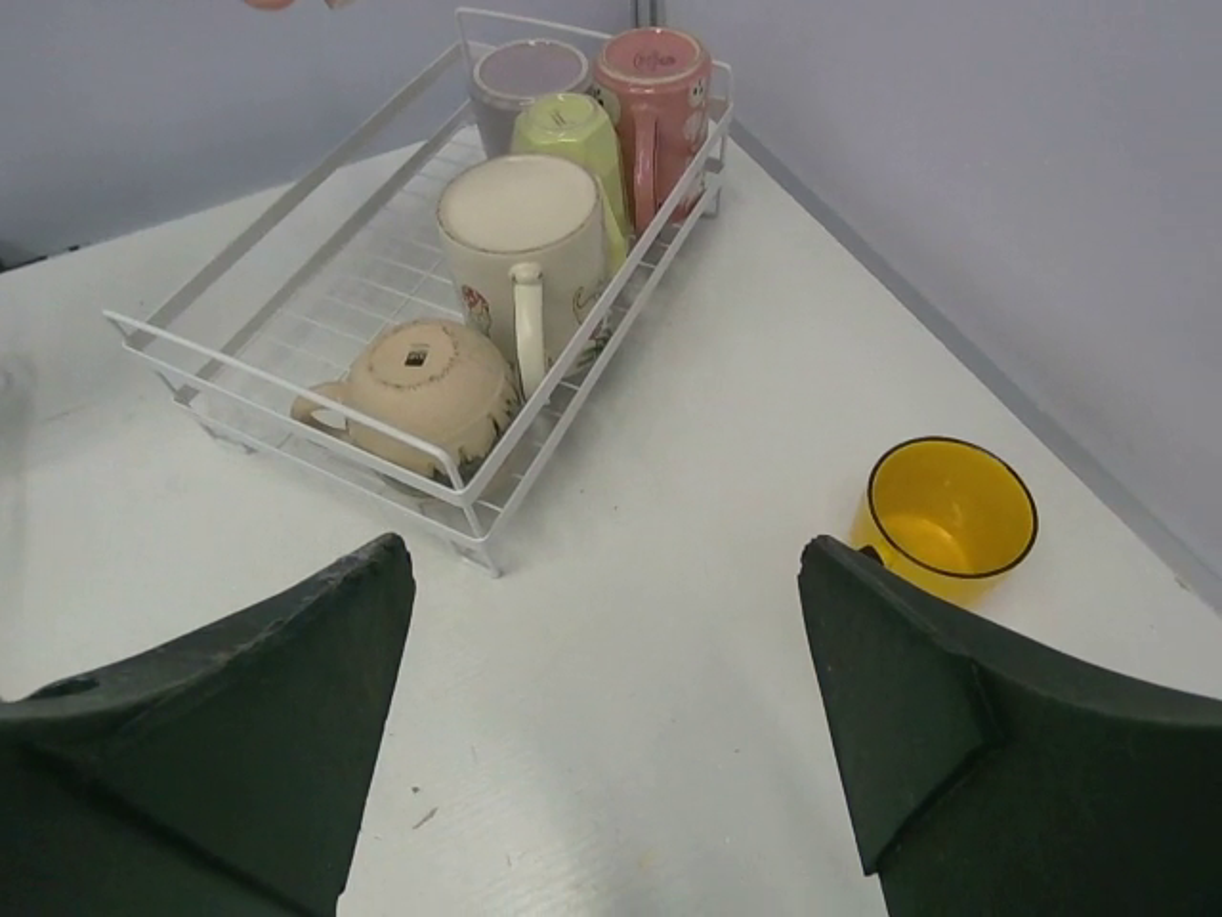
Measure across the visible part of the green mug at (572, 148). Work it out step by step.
True size ≈ 9.9 cm
Endpoints: (533, 100), (626, 215)
Apparent size = √((626 − 533)² + (215 − 100)²) = 148 px
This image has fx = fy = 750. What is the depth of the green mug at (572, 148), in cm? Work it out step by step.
Distance from the camera = focal length × true size ÷ apparent size = 750 × 9.9 ÷ 148 = 50.2 cm
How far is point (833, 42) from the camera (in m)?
0.598
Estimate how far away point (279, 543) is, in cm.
50.0
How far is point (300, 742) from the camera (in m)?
0.097
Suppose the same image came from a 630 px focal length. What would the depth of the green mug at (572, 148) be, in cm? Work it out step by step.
Distance from the camera = focal length × true size ÷ apparent size = 630 × 9.9 ÷ 148 = 42.1 cm
